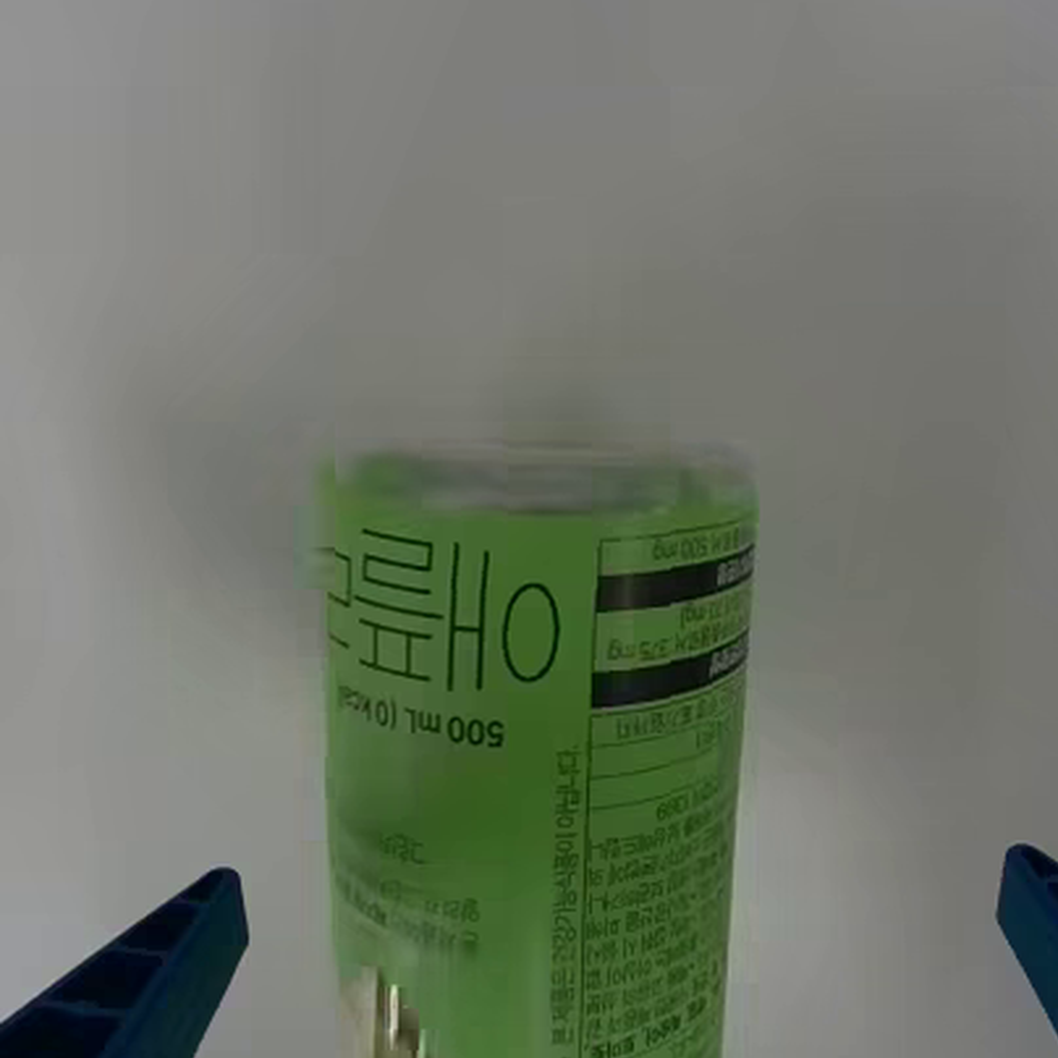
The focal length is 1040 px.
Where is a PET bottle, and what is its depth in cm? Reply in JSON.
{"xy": [525, 930], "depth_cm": 13.3}
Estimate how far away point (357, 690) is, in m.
0.135
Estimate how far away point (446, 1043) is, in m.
0.138
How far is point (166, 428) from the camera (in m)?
0.186
